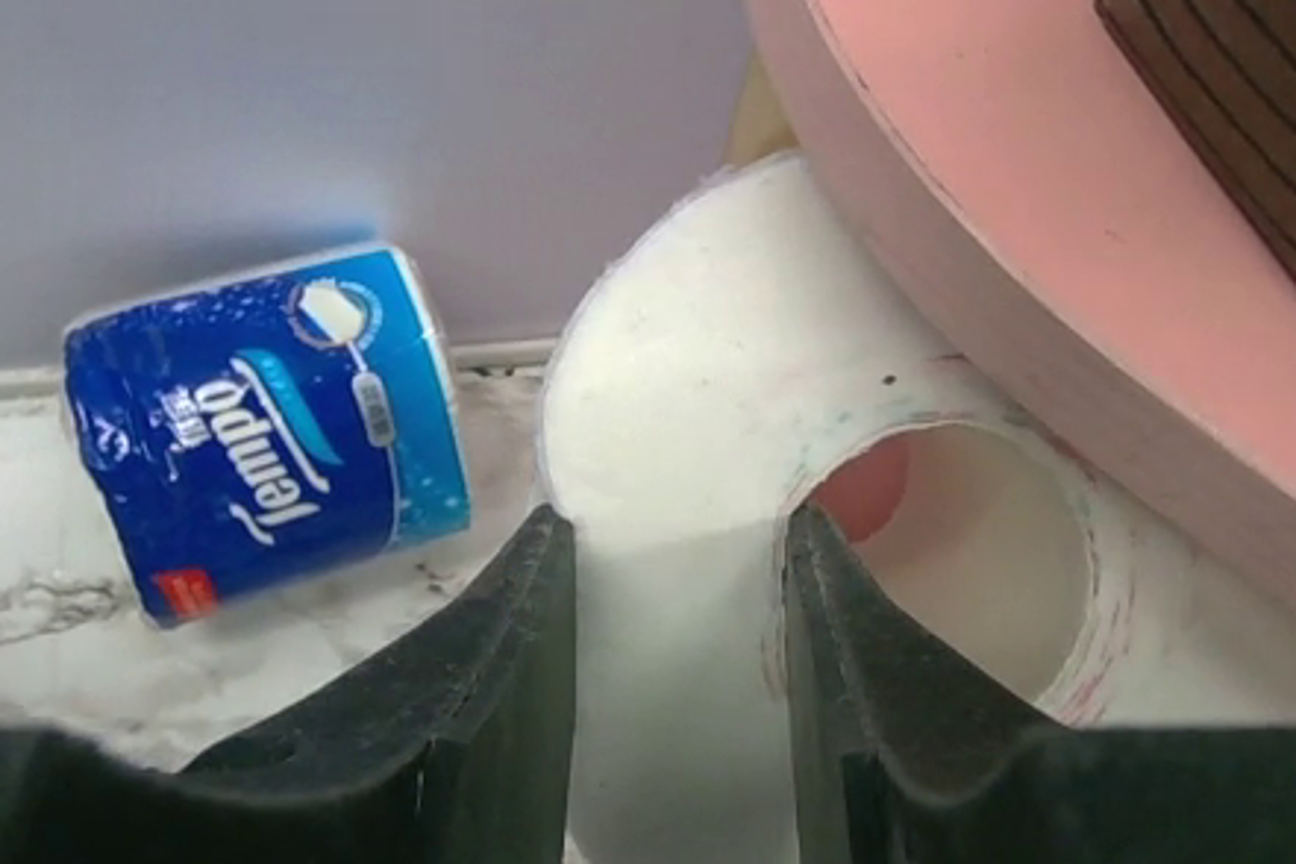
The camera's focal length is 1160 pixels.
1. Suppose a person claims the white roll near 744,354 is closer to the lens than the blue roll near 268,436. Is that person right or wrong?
right
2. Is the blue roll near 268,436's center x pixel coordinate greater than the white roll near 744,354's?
no
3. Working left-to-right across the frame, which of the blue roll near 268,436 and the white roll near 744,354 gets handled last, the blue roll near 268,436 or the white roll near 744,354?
the white roll
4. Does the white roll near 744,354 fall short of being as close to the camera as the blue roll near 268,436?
no
